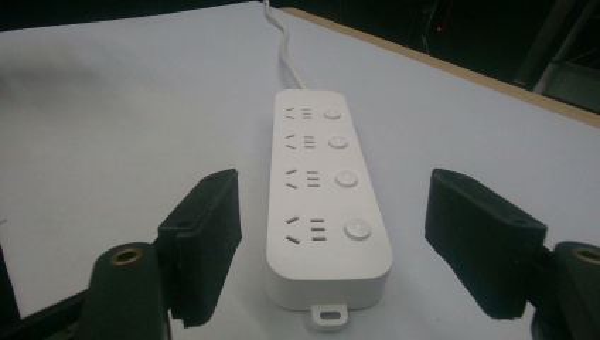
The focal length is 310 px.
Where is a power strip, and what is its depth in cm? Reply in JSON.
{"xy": [327, 244], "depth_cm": 16.4}
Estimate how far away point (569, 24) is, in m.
1.26
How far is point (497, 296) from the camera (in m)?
0.07
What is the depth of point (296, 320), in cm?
16.3
